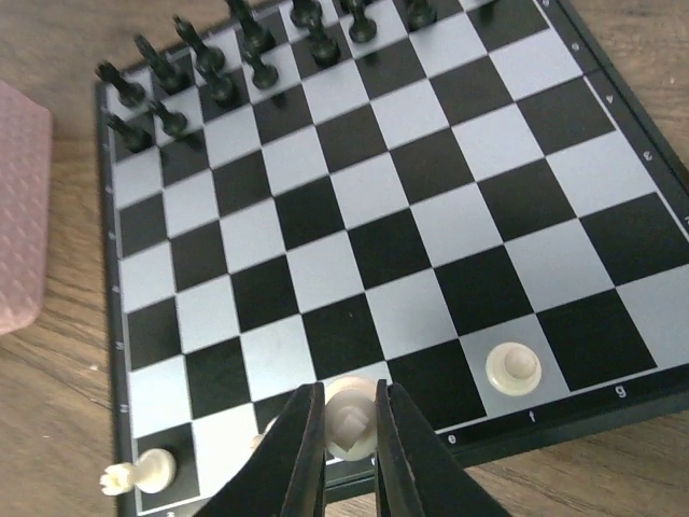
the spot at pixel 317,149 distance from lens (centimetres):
21.9
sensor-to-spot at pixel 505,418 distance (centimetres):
15.9
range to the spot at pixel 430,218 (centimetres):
19.1
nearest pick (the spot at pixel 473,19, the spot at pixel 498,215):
spot at pixel 498,215
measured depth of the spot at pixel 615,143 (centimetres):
17.9
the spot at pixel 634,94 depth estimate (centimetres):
20.0
